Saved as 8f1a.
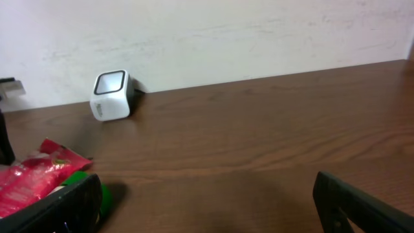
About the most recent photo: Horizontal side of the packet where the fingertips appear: right
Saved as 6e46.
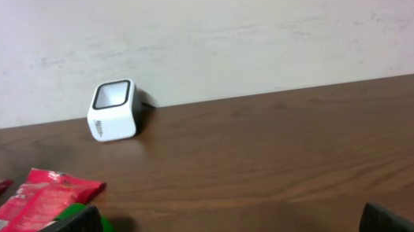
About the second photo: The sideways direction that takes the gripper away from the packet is right.
